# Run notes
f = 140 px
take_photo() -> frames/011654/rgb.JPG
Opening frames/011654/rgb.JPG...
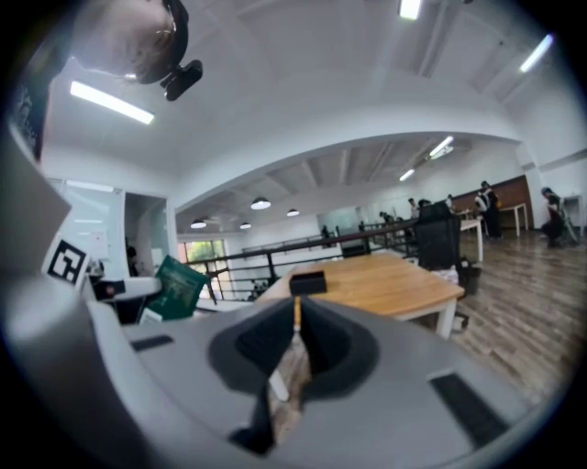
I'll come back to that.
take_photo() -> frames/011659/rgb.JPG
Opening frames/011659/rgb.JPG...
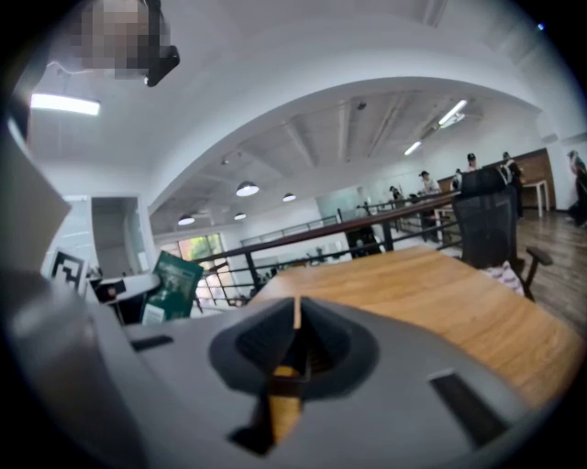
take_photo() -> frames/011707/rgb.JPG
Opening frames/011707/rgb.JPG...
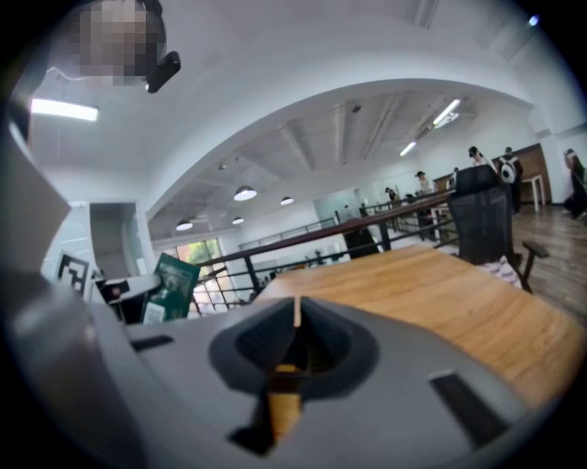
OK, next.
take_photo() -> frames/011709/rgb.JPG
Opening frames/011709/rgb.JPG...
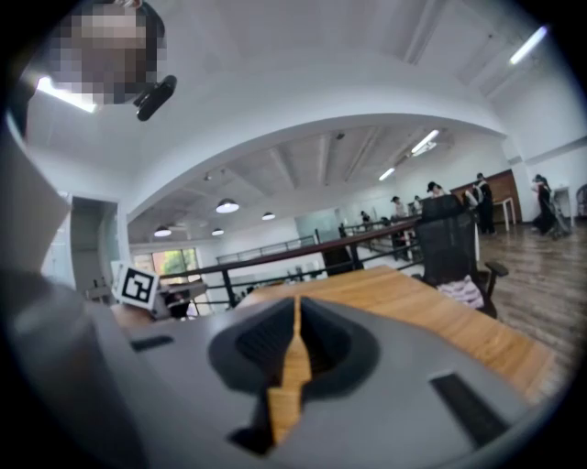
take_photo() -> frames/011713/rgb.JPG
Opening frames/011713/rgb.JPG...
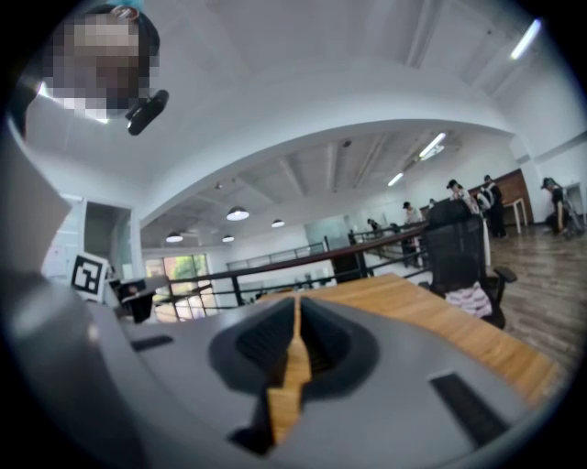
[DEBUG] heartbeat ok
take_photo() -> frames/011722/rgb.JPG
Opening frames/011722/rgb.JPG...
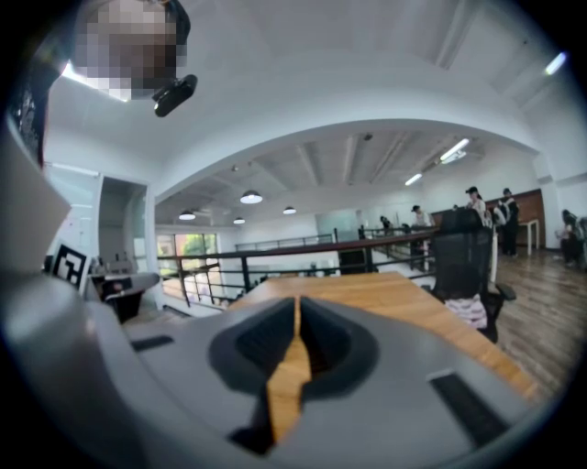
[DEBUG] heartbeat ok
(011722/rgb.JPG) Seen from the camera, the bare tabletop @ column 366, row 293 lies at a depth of 0.64 m.
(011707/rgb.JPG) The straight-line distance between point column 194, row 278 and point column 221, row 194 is 6.38 m.
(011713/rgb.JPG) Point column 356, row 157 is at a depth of 4.14 m.
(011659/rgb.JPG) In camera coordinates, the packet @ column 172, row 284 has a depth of 0.17 m.
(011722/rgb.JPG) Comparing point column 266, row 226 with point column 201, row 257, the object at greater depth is point column 266, row 226.
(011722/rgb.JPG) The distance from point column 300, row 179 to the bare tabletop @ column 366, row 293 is 5.83 m.
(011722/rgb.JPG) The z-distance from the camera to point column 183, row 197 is 4.85 m.
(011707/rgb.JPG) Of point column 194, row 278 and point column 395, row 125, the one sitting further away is point column 395, row 125.
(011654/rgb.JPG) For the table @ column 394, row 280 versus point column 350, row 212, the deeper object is point column 350, row 212.
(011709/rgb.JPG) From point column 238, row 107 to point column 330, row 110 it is 1.11 m.
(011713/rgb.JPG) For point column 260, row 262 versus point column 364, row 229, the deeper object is point column 260, row 262.
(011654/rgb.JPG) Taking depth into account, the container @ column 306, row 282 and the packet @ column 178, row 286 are 0.61 m apart.
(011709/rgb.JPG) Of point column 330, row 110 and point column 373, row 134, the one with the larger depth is point column 373, row 134.
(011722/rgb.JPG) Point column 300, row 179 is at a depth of 5.87 m.
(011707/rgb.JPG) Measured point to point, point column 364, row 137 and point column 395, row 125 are 1.18 m apart.
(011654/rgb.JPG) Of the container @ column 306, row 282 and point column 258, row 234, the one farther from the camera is point column 258, row 234.
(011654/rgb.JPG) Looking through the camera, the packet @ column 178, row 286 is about 0.18 m away.
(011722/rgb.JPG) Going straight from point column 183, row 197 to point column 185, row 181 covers 4.40 m.
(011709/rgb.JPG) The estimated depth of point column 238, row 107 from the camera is 1.27 m.
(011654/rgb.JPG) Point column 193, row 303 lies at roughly 0.19 m from the camera.
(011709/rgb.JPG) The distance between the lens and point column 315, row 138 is 3.44 m.
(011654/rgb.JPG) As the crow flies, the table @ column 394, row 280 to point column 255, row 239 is 7.58 m.
